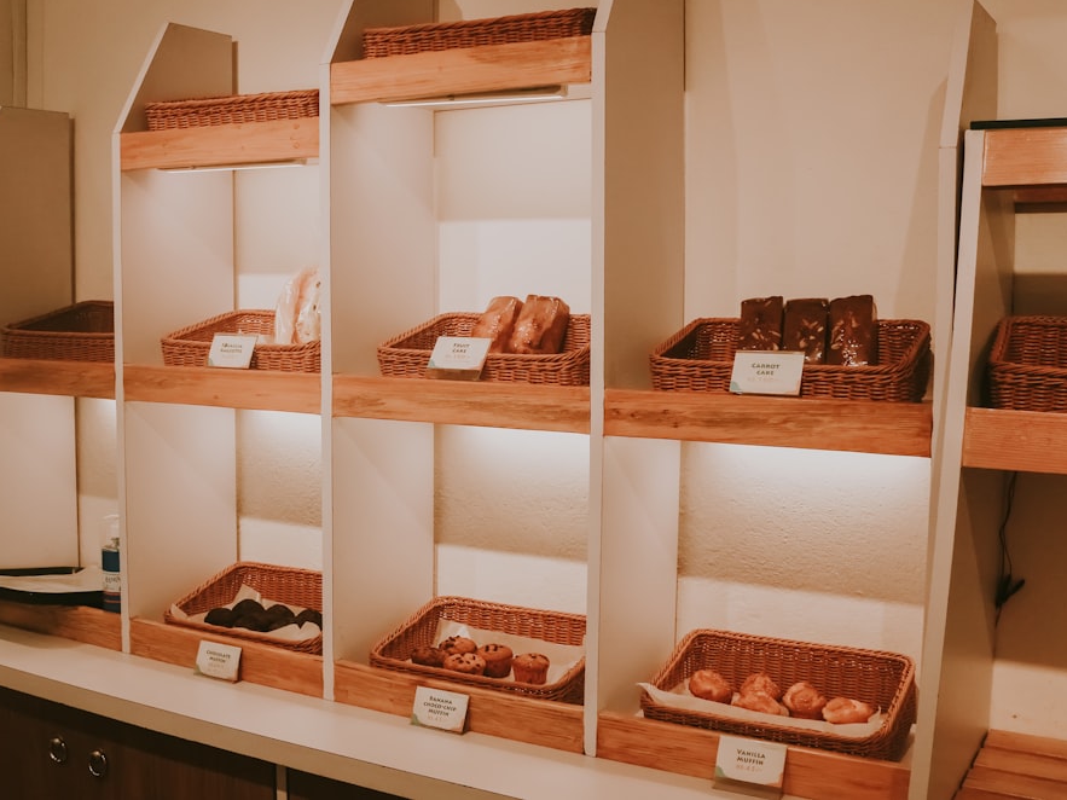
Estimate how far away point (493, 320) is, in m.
2.166
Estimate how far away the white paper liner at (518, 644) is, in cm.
234.8
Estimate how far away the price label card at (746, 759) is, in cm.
178.5
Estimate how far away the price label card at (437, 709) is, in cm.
209.0
